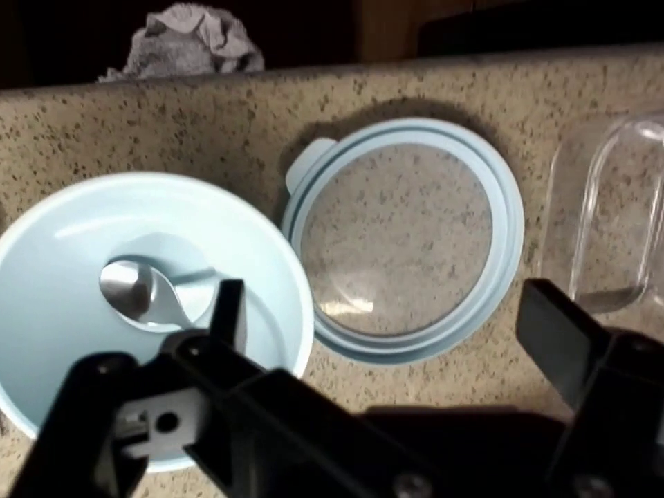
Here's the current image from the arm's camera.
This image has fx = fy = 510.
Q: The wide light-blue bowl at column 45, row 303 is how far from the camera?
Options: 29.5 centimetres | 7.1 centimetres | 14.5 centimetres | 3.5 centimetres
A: 29.5 centimetres
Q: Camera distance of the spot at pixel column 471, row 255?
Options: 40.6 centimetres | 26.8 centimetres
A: 40.6 centimetres
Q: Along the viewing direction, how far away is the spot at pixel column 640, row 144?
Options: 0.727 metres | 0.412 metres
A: 0.412 metres
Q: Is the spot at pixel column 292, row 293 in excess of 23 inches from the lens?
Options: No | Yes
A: No
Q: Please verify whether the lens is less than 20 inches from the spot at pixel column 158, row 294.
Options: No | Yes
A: Yes
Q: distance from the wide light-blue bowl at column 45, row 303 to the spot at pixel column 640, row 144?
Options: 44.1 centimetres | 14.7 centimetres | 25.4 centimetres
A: 44.1 centimetres
